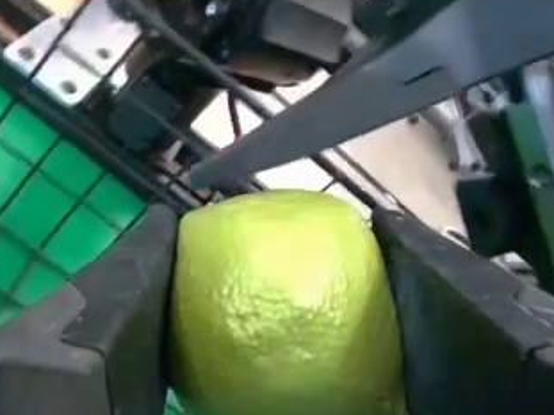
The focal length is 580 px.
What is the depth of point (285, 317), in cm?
8.2
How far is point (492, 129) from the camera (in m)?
0.145
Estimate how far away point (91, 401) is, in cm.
5.8
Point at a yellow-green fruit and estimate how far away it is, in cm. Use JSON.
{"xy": [284, 316], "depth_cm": 8.2}
